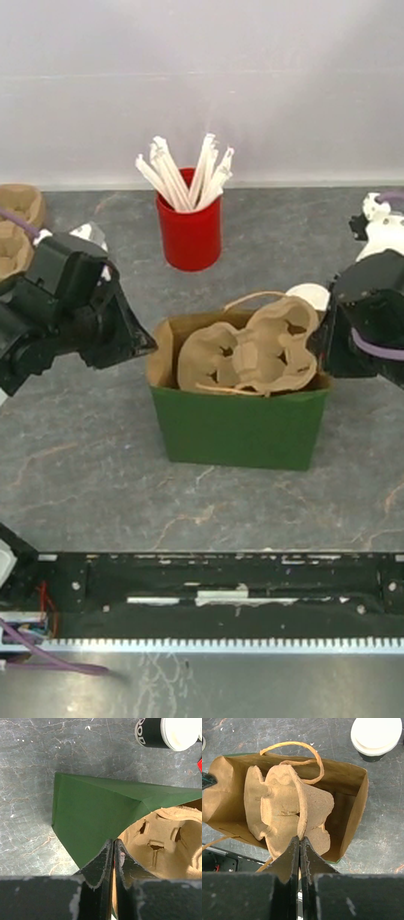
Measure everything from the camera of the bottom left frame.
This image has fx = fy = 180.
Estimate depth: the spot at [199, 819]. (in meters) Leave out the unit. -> 0.176
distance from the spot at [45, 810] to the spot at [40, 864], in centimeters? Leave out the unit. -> 11.5
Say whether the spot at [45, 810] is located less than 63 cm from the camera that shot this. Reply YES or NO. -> YES
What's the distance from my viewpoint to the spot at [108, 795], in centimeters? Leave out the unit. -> 17.2
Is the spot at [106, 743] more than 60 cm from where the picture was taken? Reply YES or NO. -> NO
